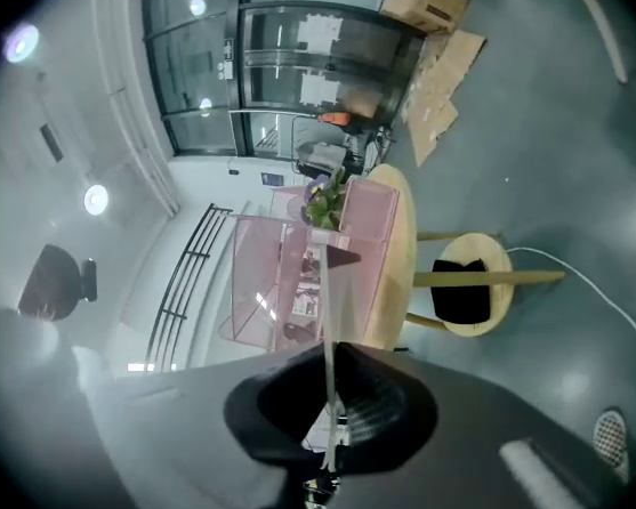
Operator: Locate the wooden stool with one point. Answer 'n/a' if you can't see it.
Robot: (473, 279)
